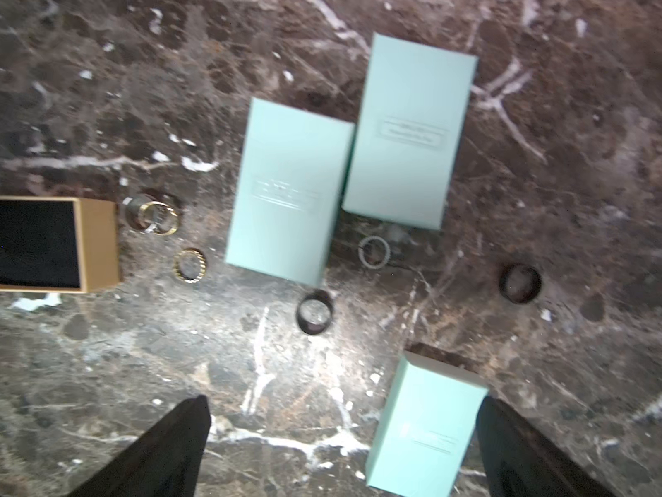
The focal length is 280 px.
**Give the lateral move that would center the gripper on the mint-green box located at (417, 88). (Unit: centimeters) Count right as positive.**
4

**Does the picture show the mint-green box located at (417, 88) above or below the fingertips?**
above

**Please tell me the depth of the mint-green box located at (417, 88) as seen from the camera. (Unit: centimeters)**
14

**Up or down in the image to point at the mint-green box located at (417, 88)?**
up

